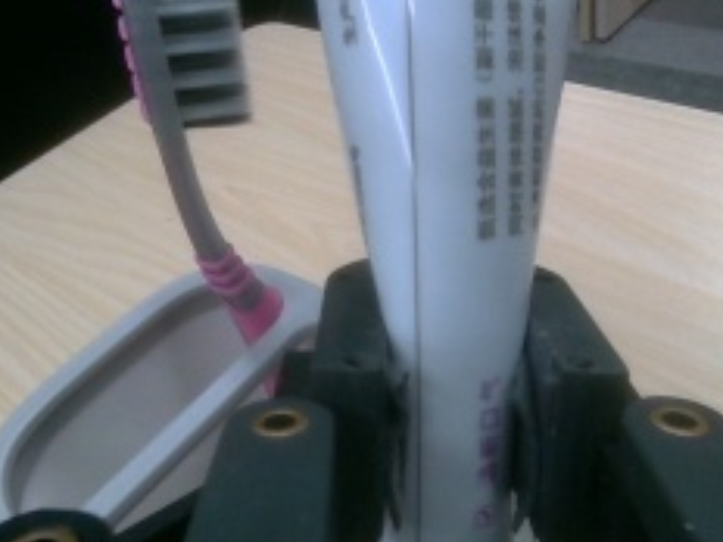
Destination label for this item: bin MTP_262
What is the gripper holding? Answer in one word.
Tube
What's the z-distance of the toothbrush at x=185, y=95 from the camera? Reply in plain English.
111 mm, roughly.
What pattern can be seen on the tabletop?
The tabletop has a light wood-grain pattern.
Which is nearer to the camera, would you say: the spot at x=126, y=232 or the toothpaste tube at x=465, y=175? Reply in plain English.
It's the toothpaste tube at x=465, y=175.
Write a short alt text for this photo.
A black gripper holds a white tube with printed text beside a grey and pink toothbrush in a grey holder on a table.
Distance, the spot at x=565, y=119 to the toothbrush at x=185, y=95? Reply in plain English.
approx 297 mm
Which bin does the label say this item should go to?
The label says it should go to bin MTP_262.
